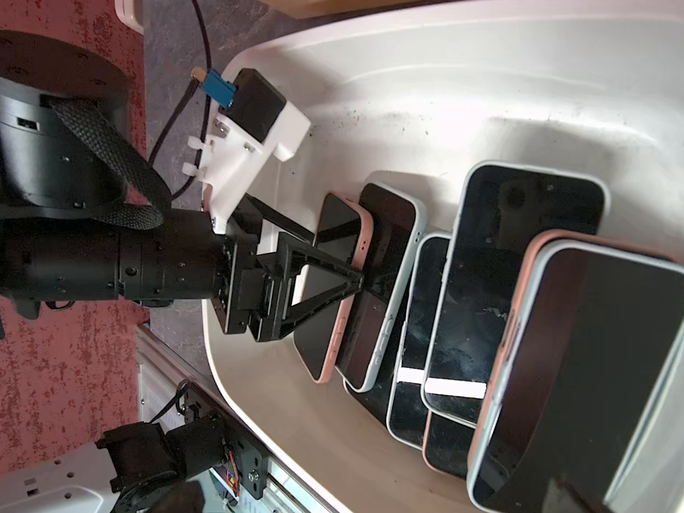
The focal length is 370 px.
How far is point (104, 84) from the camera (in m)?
0.173
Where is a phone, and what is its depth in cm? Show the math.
Location: (400, 213)
Endpoints: (367, 390), (395, 190)
Size in the image = sqrt((395 - 367)**2 + (390 - 190)**2) = 202 px
True size ~ 15.3 cm
Depth = focal length * true size / size in the image = 370 * 15.3 / 202 = 28.0 cm
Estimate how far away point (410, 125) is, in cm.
27.4
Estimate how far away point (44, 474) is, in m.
0.355
